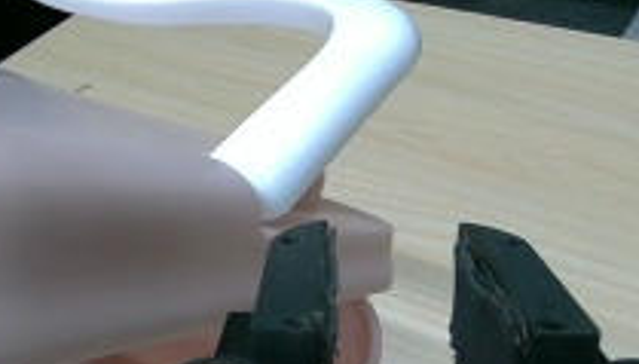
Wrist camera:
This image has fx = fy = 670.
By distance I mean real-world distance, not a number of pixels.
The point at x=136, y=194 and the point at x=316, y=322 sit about 3.0 cm from each other.
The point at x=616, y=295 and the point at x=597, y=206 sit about 6.7 cm from each other.
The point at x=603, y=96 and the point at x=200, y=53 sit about 32.2 cm from each other.
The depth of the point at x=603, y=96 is 46.4 cm.
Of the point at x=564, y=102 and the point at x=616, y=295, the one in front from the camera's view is the point at x=616, y=295.
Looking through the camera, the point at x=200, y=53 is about 57.5 cm away.
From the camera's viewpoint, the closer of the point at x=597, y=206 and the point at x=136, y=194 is the point at x=136, y=194.
